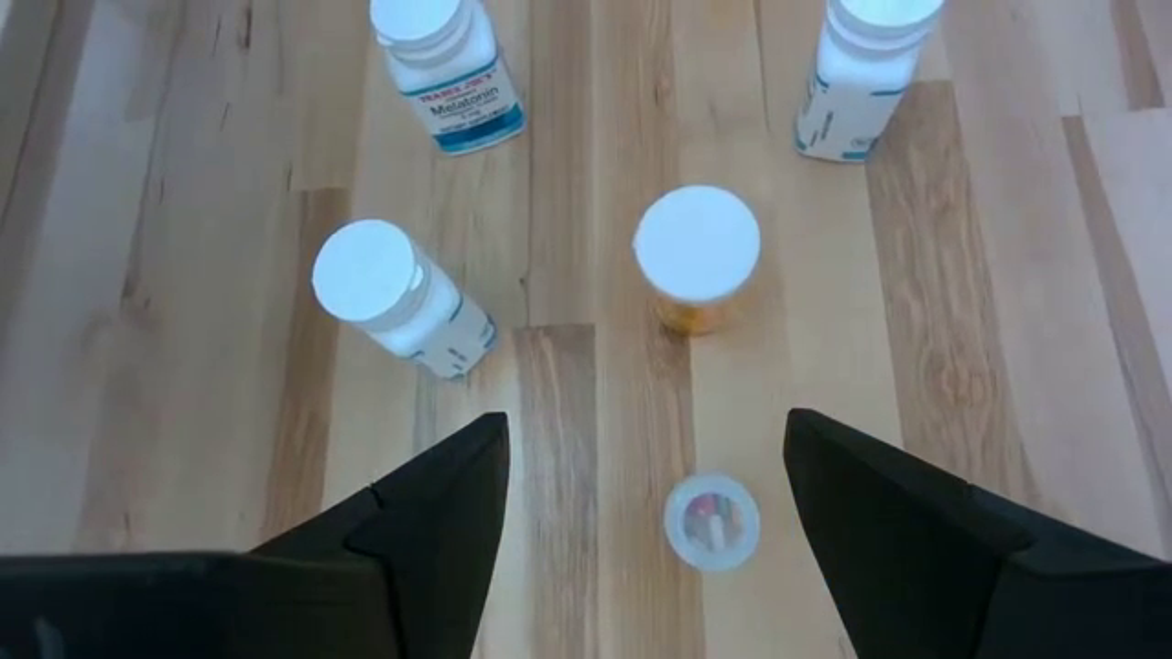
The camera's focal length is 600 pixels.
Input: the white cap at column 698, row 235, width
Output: 1.8 inches.
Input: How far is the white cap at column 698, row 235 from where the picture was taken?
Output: 8.5 inches.
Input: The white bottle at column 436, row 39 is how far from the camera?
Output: 9.4 inches.
